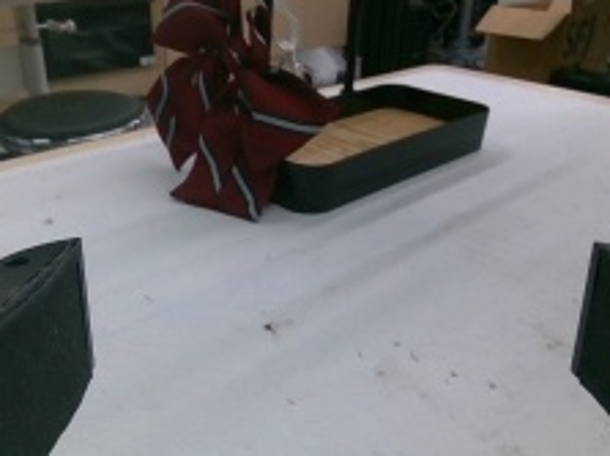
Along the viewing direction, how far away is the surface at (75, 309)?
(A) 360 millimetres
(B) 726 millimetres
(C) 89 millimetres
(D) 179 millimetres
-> (C)
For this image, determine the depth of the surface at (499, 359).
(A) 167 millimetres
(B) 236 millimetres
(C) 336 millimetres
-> (B)
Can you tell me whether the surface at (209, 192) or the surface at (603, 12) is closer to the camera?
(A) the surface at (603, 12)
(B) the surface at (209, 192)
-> (B)
